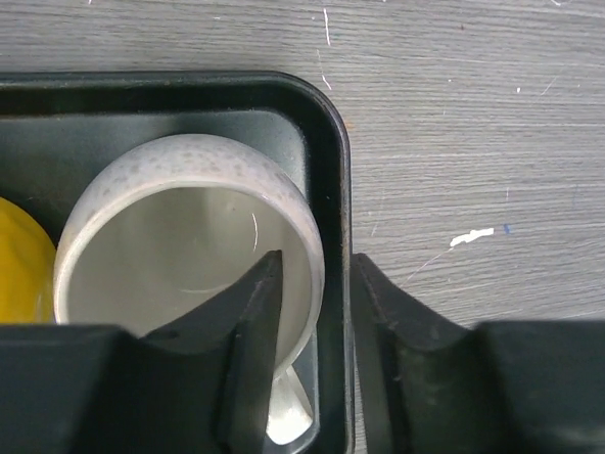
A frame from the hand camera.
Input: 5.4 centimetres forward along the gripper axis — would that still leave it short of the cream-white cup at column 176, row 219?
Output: no
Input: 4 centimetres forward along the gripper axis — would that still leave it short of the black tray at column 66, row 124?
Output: yes
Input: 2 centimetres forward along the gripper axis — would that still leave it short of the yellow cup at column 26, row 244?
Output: no
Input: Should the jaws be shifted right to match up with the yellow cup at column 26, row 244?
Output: no
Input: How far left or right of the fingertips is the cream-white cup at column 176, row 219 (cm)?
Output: left: 6.9 centimetres
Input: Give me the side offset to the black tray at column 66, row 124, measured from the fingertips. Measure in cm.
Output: left: 11.1 centimetres
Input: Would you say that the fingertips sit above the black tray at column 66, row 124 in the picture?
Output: no
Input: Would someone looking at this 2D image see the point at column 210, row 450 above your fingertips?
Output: no
